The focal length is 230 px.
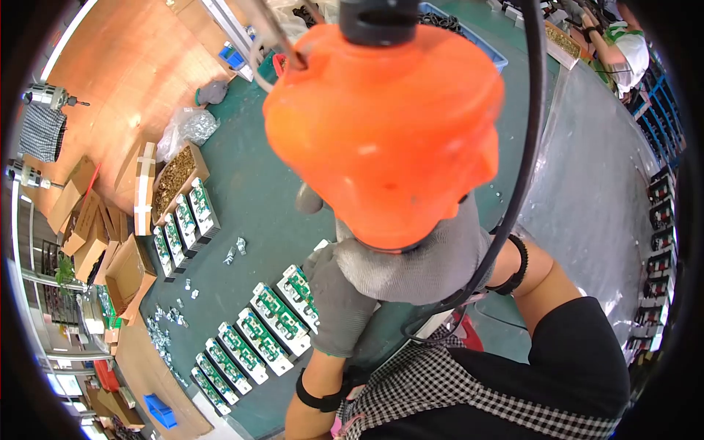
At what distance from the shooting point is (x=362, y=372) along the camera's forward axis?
0.861 feet

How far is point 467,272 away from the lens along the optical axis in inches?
4.25

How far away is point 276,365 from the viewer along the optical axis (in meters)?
0.305

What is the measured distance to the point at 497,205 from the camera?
32.0cm

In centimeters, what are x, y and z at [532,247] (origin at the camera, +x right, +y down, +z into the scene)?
(19.6, 3.9, 17.8)

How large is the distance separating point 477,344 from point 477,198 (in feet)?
2.137

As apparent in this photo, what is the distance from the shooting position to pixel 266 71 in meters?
0.487

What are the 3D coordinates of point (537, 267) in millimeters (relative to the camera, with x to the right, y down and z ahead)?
(208, 62, 177)

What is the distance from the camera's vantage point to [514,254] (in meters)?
0.164

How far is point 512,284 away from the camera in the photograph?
0.174 metres

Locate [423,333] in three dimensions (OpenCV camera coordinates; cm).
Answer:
(13.5, 21.8, 34.5)

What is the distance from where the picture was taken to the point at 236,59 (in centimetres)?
44.3

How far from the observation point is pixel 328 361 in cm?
22.0
